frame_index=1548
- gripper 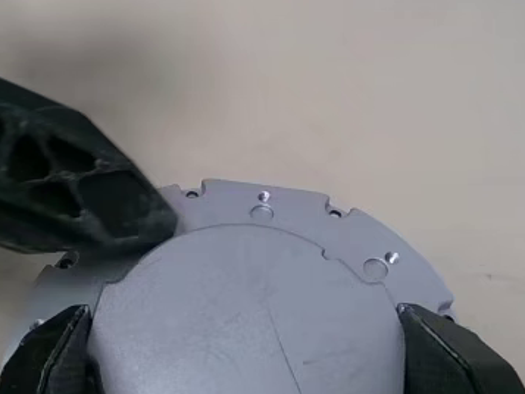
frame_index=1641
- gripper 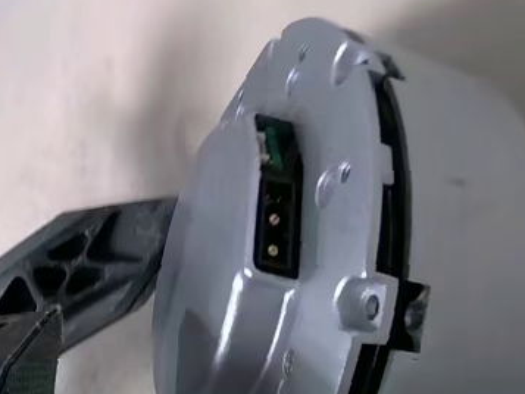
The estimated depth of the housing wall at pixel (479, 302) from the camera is 7.1 centimeters.
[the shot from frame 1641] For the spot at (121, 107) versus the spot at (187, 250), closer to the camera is the spot at (187, 250).
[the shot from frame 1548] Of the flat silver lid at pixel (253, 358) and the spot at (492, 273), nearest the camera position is the flat silver lid at pixel (253, 358).
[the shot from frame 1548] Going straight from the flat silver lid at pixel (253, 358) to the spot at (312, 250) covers 2.4 centimeters.
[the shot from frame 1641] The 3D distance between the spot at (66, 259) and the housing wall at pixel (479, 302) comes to 10.3 centimeters.
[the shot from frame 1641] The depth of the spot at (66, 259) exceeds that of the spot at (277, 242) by 5.7 centimeters.
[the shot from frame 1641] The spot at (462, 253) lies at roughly 7.1 centimeters from the camera.
